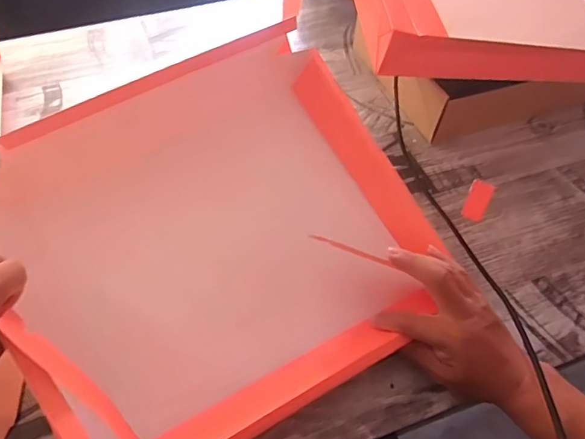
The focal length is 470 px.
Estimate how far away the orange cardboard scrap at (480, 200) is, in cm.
62.4
